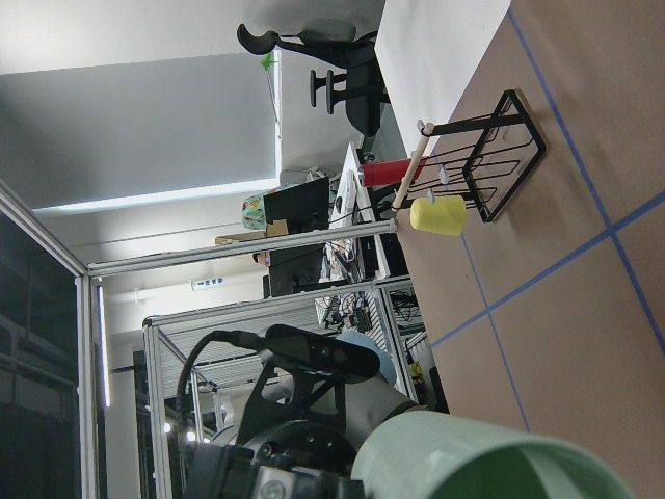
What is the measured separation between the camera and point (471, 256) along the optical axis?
103.7 centimetres

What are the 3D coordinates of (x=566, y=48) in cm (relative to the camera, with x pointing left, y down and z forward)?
(-32.1, -27.3, 65.5)

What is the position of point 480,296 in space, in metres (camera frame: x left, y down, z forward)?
(-0.316, 0.105, 1.025)

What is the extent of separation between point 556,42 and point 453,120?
0.353 metres

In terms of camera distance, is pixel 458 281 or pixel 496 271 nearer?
pixel 496 271

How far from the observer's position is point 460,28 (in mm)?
1122

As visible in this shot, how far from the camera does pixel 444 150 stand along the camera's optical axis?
3.562 feet

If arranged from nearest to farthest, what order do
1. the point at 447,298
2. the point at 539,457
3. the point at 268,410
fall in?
the point at 539,457 → the point at 268,410 → the point at 447,298

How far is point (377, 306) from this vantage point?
2037 mm

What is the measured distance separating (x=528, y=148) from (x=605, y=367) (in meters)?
0.352

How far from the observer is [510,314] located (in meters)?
0.918

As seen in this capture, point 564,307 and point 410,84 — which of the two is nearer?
point 564,307

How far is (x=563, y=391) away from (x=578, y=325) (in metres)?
0.135

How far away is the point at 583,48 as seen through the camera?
62.6 cm

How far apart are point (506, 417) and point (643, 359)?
1.446 ft

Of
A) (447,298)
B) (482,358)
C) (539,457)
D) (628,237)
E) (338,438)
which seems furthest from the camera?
(447,298)

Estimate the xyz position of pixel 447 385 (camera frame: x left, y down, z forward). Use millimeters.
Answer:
(-310, 372, 1297)

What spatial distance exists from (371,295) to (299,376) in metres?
1.750

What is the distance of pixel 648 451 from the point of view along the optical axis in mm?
632

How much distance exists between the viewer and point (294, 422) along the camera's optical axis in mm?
300

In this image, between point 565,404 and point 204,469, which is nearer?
point 204,469

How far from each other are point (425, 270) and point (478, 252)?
0.328 metres

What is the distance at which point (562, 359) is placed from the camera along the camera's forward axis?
782 millimetres
